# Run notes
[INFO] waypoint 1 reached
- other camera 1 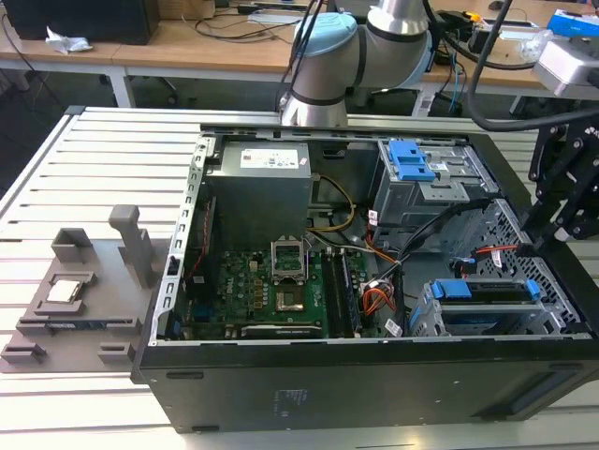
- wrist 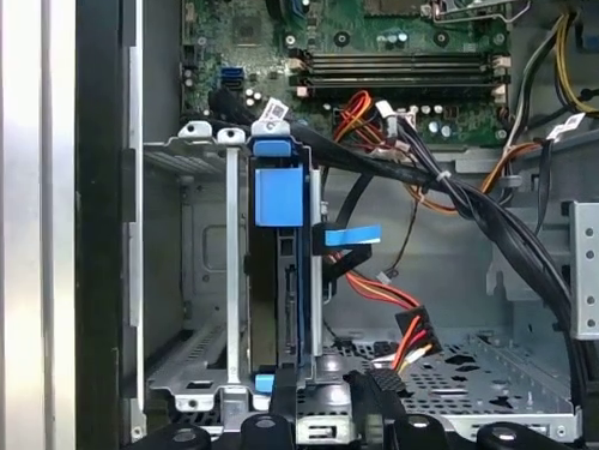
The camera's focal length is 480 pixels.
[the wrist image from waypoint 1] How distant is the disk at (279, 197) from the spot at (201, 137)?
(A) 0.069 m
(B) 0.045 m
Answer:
B
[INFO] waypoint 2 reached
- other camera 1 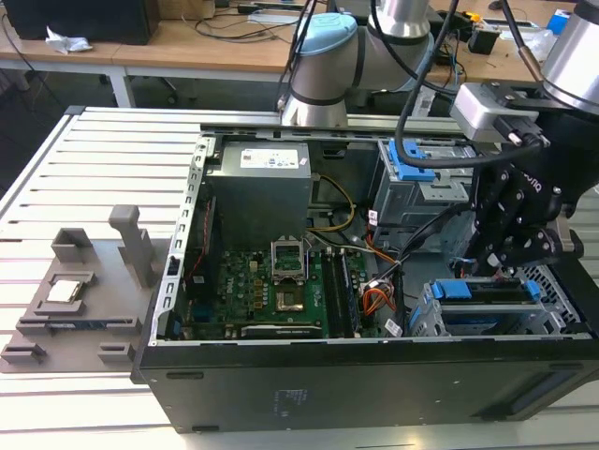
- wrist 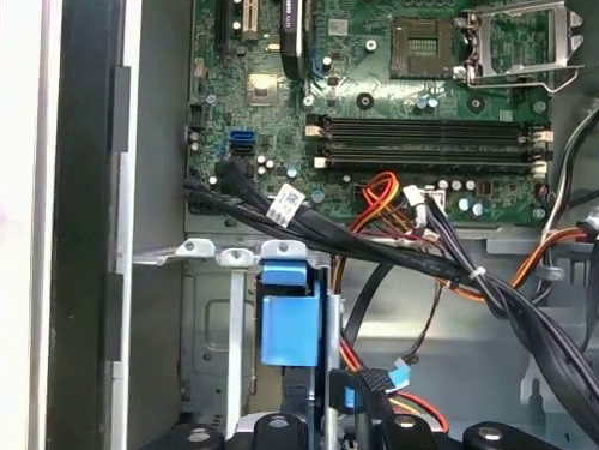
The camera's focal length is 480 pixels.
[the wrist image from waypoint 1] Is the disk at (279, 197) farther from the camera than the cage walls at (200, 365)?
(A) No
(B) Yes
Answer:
A
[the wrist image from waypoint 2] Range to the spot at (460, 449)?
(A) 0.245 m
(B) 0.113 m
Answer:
B
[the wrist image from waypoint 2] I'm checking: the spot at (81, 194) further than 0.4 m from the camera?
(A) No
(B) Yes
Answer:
A
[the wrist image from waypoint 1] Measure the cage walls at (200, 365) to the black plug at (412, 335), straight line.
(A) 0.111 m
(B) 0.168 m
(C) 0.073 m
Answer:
A
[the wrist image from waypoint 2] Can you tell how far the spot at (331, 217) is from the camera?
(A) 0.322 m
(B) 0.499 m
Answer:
A
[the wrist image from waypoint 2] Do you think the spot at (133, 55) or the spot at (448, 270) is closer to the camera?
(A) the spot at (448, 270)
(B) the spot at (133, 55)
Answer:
B
